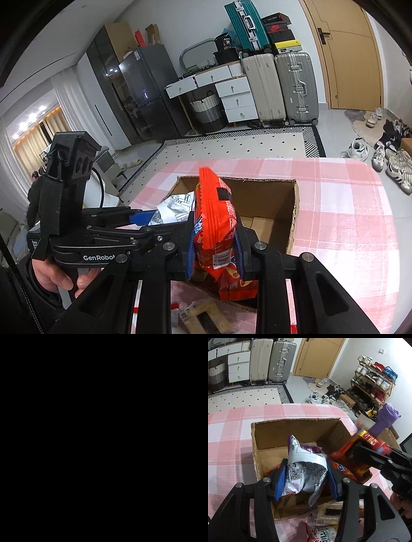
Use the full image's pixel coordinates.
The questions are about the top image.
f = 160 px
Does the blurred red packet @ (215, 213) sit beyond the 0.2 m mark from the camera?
no

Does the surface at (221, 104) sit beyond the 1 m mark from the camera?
yes

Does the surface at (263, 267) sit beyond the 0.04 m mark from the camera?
yes

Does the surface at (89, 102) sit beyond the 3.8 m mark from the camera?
no

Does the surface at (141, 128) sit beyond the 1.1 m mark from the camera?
yes

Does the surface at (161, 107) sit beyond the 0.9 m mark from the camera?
yes

